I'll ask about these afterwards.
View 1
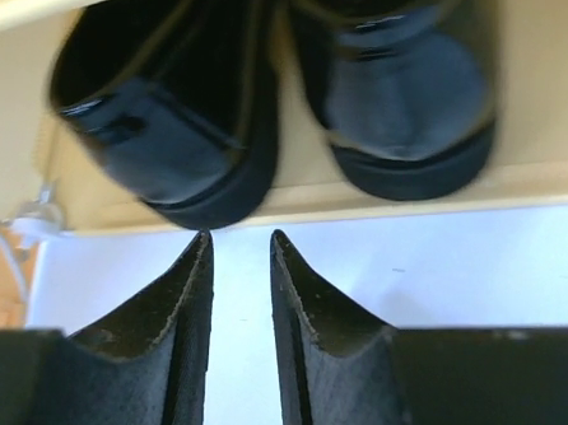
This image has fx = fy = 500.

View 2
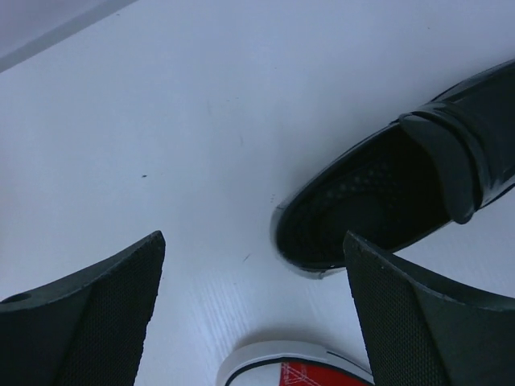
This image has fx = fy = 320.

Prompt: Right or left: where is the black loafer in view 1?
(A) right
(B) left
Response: B

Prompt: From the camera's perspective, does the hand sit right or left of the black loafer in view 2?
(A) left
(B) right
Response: A

